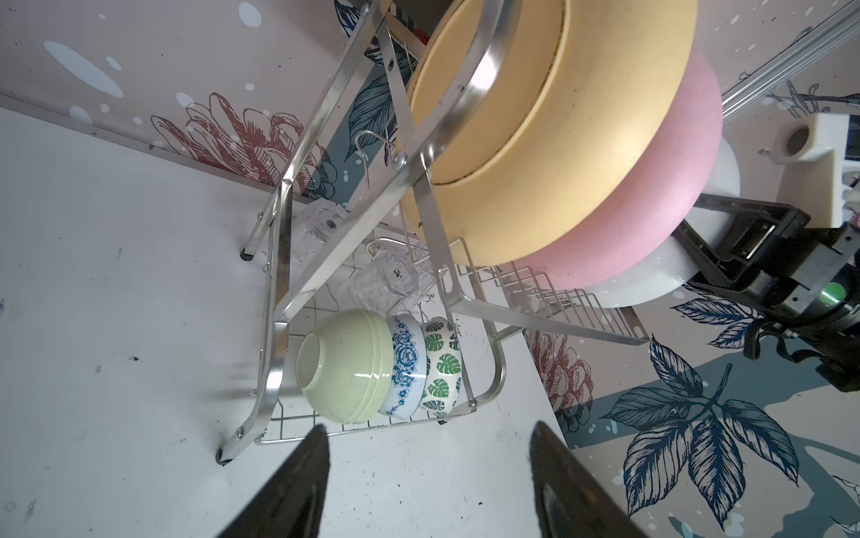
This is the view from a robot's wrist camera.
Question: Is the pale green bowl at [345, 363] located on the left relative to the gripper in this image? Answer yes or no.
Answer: Yes

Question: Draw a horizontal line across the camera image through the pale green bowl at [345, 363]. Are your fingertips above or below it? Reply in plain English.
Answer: In the camera image, the fingertips are below the pale green bowl at [345, 363].

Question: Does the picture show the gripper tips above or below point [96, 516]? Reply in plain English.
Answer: The gripper tips appear above point [96, 516] in the picture.

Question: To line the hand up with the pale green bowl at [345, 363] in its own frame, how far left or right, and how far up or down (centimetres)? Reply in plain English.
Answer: The in-plane displacement from the gripper axis to the pale green bowl at [345, 363] amounts to 7.7 cm to the left and 12.2 cm down.

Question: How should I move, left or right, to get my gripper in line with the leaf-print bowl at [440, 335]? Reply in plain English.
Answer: Measured against the claw, the leaf-print bowl at [440, 335] lies right.

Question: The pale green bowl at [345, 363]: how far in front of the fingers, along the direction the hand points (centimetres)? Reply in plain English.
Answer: The forward distance from the fingertips along the gripper's pointing direction to the pale green bowl at [345, 363] is 15.7 cm.

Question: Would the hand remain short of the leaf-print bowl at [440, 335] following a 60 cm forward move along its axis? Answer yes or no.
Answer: No

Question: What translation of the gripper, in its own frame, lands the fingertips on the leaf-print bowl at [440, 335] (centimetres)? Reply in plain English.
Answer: The fingertips will meet the leaf-print bowl at [440, 335] after a gripper-frame move of 1.9 cm to the right, 16.4 cm down and 24.6 cm forward.

